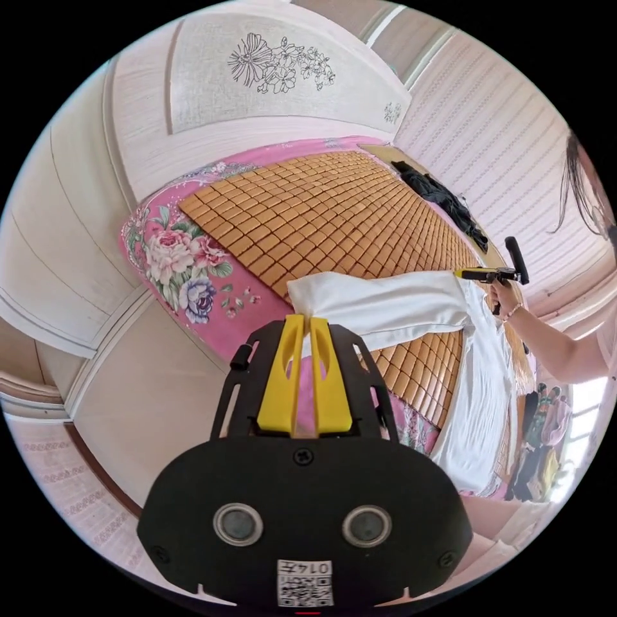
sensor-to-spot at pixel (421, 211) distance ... 657mm
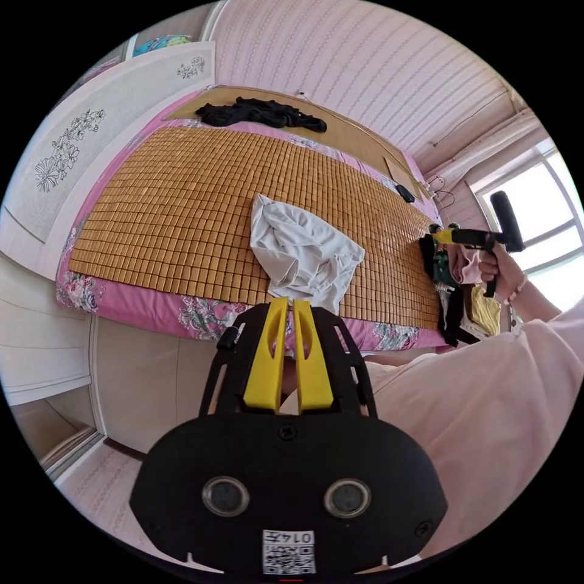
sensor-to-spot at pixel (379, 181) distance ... 842mm
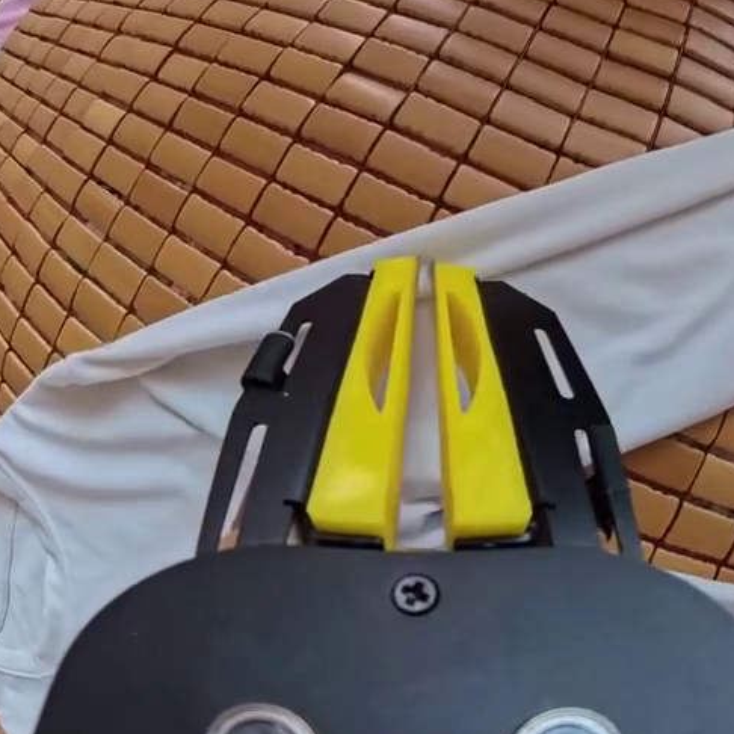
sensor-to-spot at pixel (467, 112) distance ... 173mm
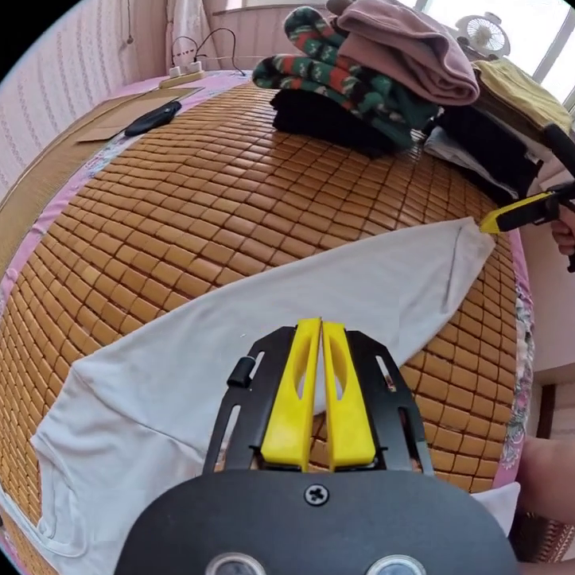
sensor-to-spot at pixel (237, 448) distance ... 57mm
